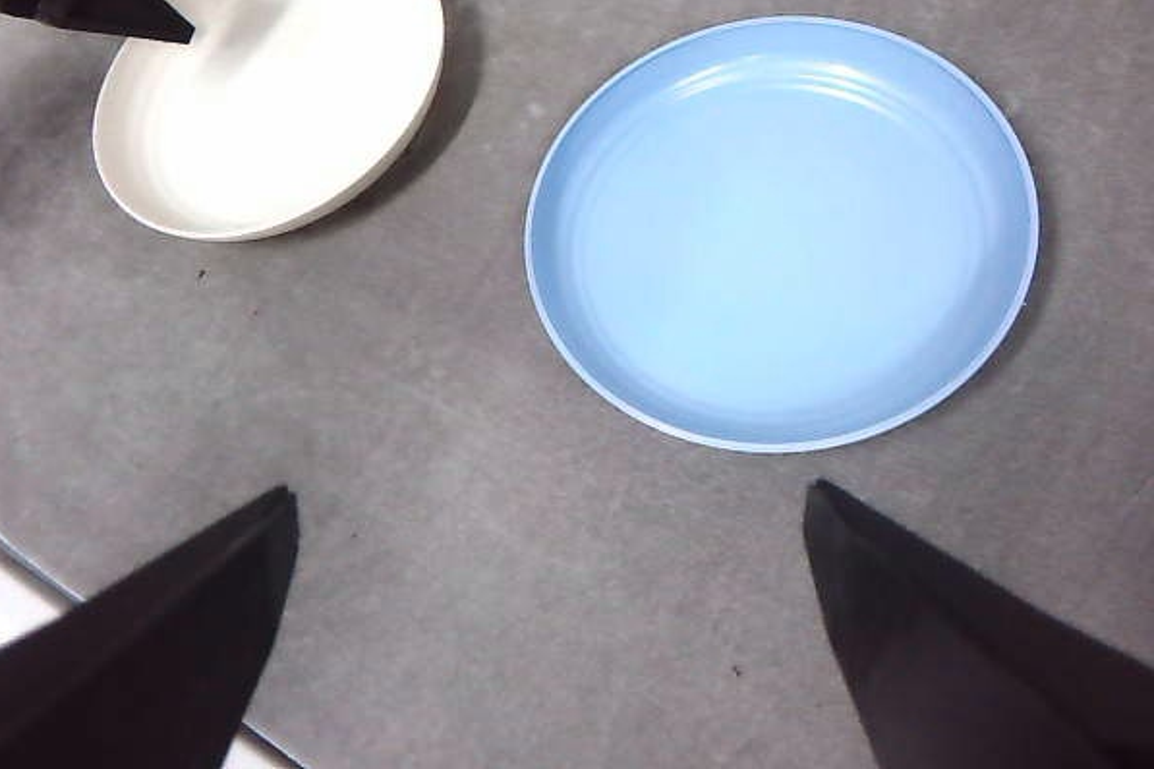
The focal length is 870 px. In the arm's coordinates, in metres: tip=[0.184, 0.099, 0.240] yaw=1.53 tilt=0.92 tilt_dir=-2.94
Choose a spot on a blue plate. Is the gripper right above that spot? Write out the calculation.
Blue plate: pixel (781, 219)
Spot straight below the gripper: (730, 680)
Offset right in the image ~ 0.040 m
Offset up in the image ~ 0.181 m
Image right, in the arm's axes = (cos(yaw), sin(yaw)) = (cos(1.53), sin(1.53)) = (0.041, 0.999)
Image up, in the arm's axes = (-sin(yaw), cos(yaw)) = (-0.999, 0.041)
Move = offset right * image right + offset up * image up = 0.040 * (0.041, 0.999) + 0.181 * (-0.999, 0.041) = (-0.179, 0.047) m
Goal = tip + move = (0.184, 0.099) + (-0.179, 0.047) = (0.005, 0.146) m
Length of the move = sqrt((-0.179)**2 + 0.047**2) = 0.185 m
Lined up (within 0.02 m)? 0.185 >= 0.02, so no
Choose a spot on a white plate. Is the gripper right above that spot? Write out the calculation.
White plate: pixel (232, 136)
Spot straight below the gripper: (730, 680)
Offset right in the image ~ -0.235 m
Offset up in the image ~ 0.270 m
Image right, in the arm's axes = (cos(yaw), sin(yaw)) = (cos(1.53), sin(1.53)) = (0.041, 0.999)
Image up, in the arm's axes = (-sin(yaw), cos(yaw)) = (-0.999, 0.041)
Move = offset right * image right + offset up * image up = -0.235 * (0.041, 0.999) + 0.270 * (-0.999, 0.041) = (-0.279, -0.224) m
Goal = tip + move = (0.184, 0.099) + (-0.279, -0.224) = (-0.095, -0.125) m
Length of the move = sqrt((-0.279)**2 + (-0.224)**2) = 0.358 m
Lined up (within 0.02 m)? 0.358 >= 0.02, so no
